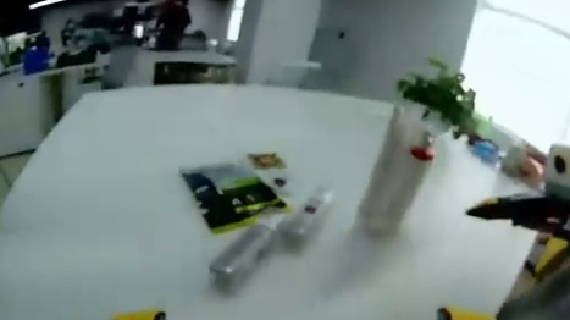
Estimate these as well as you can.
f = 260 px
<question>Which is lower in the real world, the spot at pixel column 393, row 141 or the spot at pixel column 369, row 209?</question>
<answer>spot at pixel column 369, row 209</answer>
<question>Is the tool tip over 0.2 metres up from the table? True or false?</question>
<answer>false</answer>
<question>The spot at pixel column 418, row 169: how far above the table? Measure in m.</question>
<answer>0.107</answer>
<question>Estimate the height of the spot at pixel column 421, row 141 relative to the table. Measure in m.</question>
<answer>0.142</answer>
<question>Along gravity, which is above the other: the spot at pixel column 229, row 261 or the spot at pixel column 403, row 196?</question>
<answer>spot at pixel column 403, row 196</answer>
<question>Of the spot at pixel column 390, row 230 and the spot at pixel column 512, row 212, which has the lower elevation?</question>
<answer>spot at pixel column 390, row 230</answer>
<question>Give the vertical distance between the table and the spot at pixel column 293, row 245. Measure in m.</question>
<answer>0.000</answer>
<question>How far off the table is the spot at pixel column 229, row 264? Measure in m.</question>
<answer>0.027</answer>
